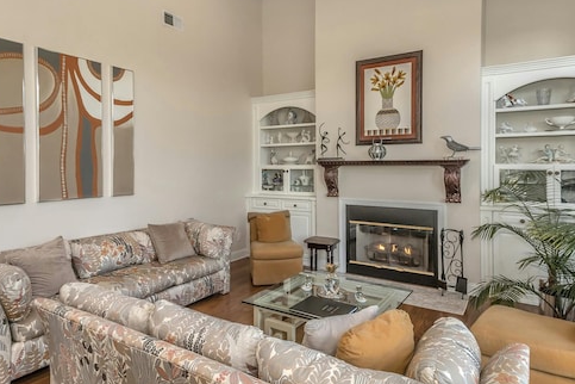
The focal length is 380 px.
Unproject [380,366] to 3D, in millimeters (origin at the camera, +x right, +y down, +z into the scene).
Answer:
(321, 606, 1372)

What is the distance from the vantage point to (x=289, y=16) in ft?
19.3

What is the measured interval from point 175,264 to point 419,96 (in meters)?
3.31

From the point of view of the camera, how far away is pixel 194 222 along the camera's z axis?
4.38 metres

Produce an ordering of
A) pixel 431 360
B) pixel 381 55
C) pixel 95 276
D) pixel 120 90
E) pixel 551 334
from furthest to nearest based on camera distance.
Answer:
pixel 381 55, pixel 120 90, pixel 95 276, pixel 551 334, pixel 431 360

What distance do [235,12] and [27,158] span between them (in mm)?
3641

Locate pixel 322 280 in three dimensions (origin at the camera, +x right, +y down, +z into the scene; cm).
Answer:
(30, 77, 339)

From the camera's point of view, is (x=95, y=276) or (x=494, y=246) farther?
(x=494, y=246)

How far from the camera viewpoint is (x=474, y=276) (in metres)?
4.32

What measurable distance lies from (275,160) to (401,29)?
263 centimetres

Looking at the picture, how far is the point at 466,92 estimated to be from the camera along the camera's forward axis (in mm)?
4230

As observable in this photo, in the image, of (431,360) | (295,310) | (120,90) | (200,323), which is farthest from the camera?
(120,90)

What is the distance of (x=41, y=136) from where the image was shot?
326 cm

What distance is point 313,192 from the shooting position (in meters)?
5.46

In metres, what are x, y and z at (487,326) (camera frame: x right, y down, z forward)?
(1.16, 0.78, 2.31)

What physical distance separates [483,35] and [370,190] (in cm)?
220

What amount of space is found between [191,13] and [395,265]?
13.6 ft

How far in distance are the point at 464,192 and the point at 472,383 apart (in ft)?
11.1

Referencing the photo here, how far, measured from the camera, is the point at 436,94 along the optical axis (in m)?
4.40

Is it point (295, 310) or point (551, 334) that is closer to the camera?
point (551, 334)

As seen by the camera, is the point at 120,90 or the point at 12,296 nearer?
the point at 12,296

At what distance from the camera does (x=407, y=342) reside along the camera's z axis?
1474 millimetres

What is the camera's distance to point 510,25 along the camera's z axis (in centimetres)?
434
